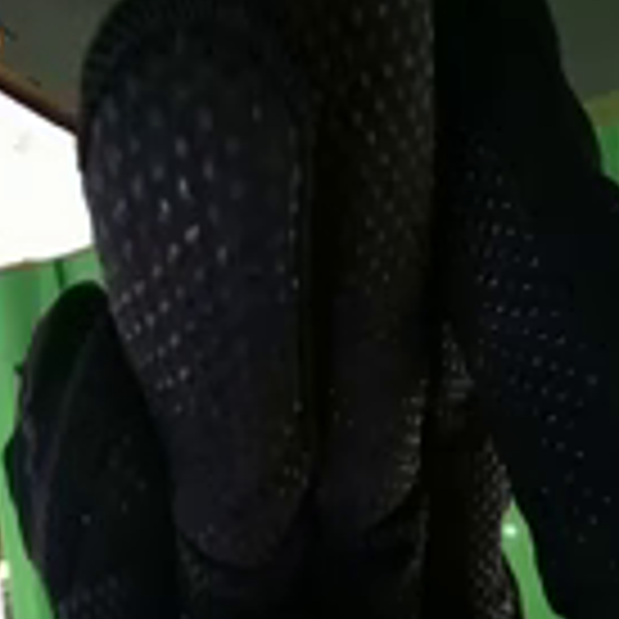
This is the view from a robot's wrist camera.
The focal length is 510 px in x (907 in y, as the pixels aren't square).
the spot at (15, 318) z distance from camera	53in
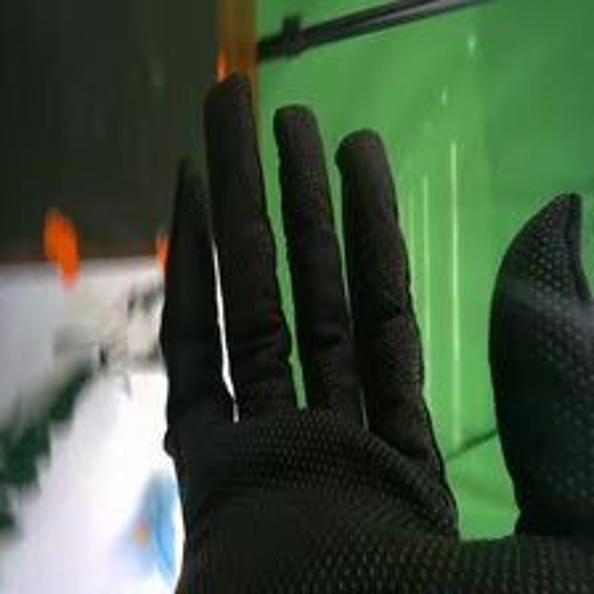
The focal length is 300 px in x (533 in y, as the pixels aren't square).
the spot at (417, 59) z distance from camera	46in
